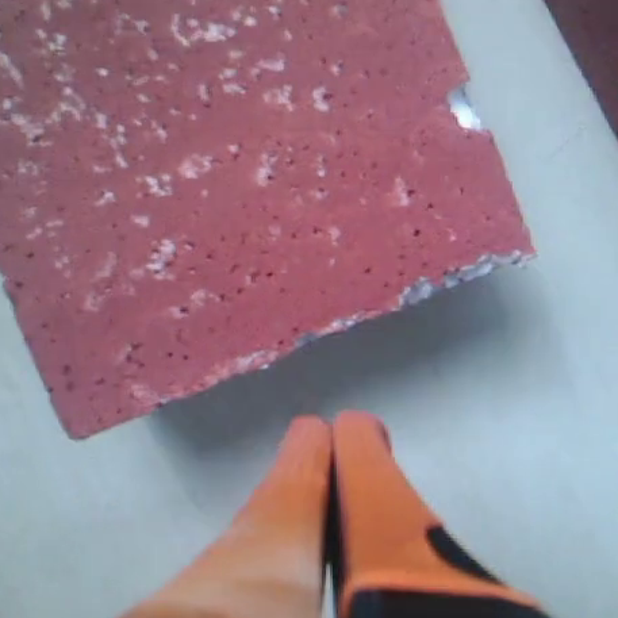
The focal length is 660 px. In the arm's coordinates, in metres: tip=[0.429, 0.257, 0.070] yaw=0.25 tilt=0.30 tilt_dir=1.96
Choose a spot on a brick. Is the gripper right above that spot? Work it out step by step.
Brick: at (221, 181)
Going straight down, the gripper lands at: (344, 377)
Offset right in the picture ≈ -0.029 m
Offset up in the picture ≈ 0.053 m
Picture right, in the arm's axes = (cos(yaw), sin(yaw)) = (cos(0.25), sin(0.25)) = (0.969, 0.247)
Picture up, in the arm's axes = (-sin(yaw), cos(yaw)) = (-0.247, 0.969)
Move = offset right × picture right + offset up × picture up = -0.029 × (0.969, 0.247) + 0.053 × (-0.247, 0.969) = (-0.041, 0.044) m
Target = tip + move = (0.429, 0.257) + (-0.041, 0.044) = (0.388, 0.301) m
Distance to move = √((-0.041)² + 0.044²) = 0.060 m
Lined up (within 0.02 m)? 0.060 ≥ 0.02, so no
